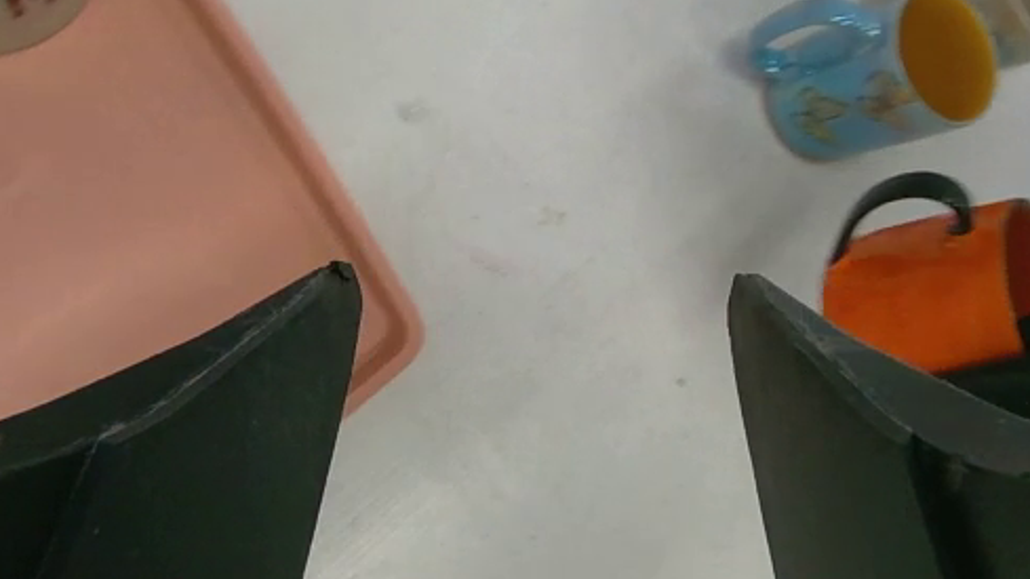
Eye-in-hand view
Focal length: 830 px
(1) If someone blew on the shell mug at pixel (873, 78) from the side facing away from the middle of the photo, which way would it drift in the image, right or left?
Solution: left
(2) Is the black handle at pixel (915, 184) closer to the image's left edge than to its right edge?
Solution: no
